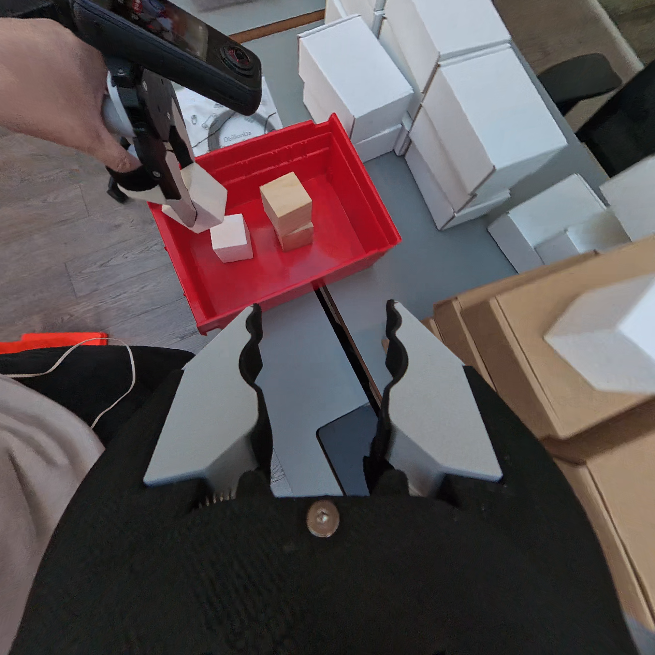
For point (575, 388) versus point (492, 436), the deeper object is point (575, 388).
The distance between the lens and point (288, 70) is 51.3 cm.
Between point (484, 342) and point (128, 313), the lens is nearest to point (484, 342).
